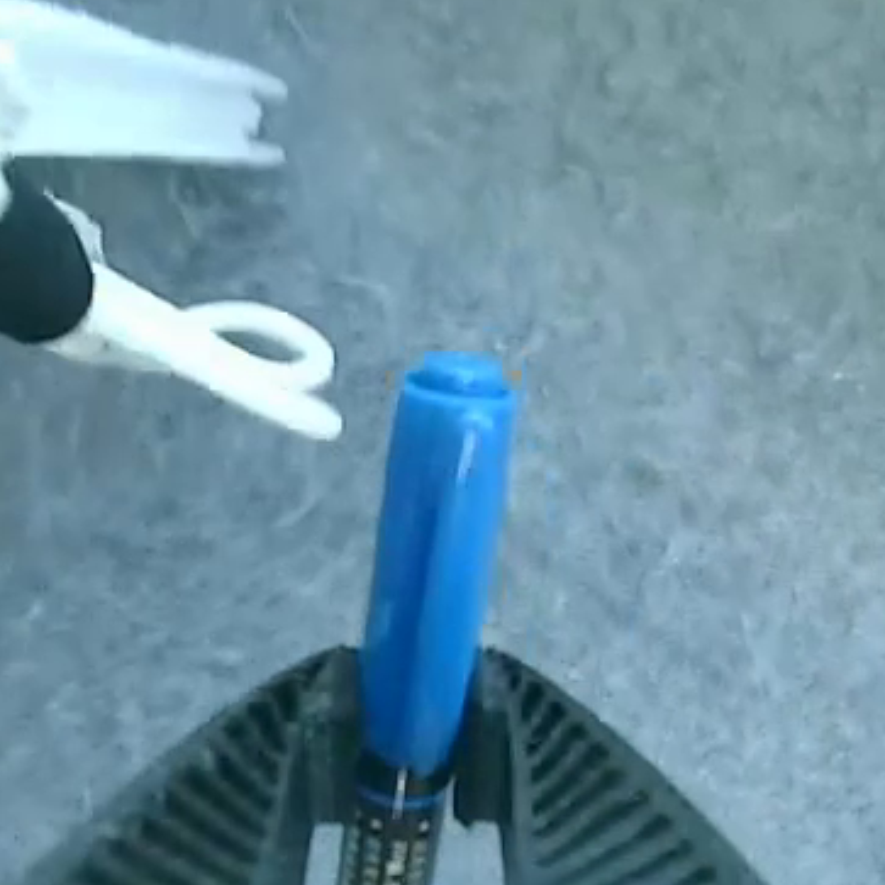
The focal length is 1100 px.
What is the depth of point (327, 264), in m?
0.287
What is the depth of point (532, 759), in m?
0.109
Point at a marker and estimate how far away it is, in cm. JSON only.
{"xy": [447, 479], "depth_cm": 11.3}
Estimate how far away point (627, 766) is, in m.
0.106
